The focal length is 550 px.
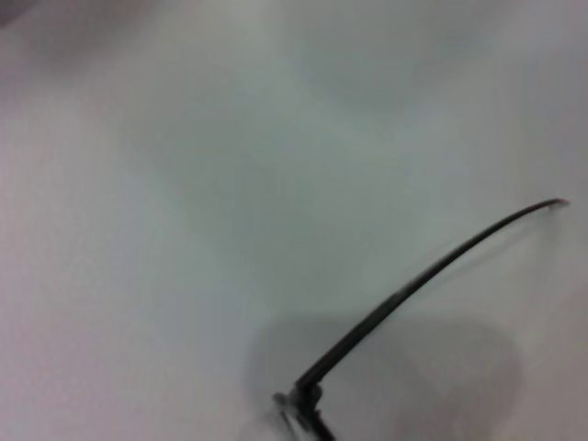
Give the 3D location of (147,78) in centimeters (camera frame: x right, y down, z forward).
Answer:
(-5.1, -4.8, 18.6)

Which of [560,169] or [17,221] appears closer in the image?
[17,221]

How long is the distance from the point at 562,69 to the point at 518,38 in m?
0.02

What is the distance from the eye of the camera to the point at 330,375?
0.19 m

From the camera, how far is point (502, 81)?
224 millimetres

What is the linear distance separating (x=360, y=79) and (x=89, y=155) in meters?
0.10

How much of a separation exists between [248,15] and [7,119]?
0.285ft

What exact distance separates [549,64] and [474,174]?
57mm

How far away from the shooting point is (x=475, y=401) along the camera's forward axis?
0.21 meters

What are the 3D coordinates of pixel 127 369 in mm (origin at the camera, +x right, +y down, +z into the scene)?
(-53, 45, 173)

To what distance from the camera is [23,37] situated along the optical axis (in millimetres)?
177

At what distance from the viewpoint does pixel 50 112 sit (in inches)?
6.94

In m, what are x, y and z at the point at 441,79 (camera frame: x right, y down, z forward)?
(0.055, -0.056, 0.217)

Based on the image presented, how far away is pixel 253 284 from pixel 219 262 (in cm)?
1.4

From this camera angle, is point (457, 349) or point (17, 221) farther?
point (457, 349)

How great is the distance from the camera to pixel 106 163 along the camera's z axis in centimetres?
17.9

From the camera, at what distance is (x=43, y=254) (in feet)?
0.56

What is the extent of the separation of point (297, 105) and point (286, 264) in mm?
57

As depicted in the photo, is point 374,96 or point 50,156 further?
point 374,96

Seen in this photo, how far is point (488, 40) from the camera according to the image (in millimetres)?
222

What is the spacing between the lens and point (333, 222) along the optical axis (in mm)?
198
